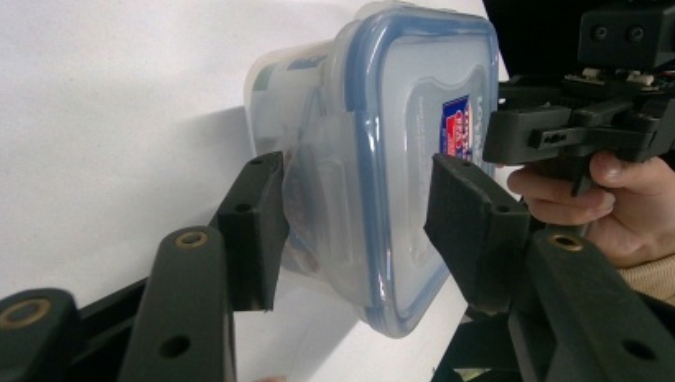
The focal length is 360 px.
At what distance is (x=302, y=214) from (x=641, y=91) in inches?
7.78

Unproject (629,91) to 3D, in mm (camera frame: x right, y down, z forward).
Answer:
(154, -53, 188)

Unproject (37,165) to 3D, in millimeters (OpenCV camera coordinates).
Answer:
(-73, -6, 85)

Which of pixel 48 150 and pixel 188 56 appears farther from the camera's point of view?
pixel 188 56

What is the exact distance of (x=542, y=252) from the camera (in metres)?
0.064

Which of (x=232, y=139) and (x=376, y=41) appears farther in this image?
(x=232, y=139)

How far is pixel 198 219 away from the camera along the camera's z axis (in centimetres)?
11.4

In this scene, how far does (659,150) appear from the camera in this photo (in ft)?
0.552

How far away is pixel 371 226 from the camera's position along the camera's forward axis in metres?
0.083

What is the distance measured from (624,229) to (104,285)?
10.88 inches

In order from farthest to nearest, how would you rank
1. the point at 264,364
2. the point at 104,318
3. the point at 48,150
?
the point at 264,364 > the point at 48,150 > the point at 104,318

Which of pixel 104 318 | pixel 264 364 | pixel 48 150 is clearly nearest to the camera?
pixel 104 318

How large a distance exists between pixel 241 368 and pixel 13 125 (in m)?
0.091

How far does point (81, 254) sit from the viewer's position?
8.8 centimetres

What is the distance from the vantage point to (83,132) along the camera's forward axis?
94 millimetres

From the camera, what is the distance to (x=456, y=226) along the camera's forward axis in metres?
0.087

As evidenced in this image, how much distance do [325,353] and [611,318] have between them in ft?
0.369

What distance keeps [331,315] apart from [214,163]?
0.078 m

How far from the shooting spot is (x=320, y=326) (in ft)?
0.469

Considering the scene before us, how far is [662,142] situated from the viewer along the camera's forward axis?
0.167 metres

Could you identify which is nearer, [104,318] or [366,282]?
[104,318]

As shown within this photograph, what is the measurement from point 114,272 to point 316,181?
5.9cm

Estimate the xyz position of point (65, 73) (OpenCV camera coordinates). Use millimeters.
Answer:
(-73, -31, 94)
